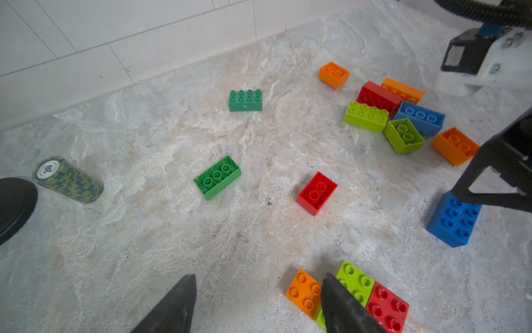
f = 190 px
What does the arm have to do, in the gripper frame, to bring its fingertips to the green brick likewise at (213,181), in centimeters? 6.5 left, 4.1 down, 17.2 forward
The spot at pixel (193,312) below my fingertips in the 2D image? yes
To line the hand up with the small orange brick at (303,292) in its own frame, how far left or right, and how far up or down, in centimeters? 4.8 right, 10.5 down
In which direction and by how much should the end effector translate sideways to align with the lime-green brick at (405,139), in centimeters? 21.9 right
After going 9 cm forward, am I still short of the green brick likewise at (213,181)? yes
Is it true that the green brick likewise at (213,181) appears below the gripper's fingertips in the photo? no
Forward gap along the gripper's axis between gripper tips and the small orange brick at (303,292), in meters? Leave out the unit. 0.061
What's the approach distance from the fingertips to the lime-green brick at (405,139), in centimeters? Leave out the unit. 20.6
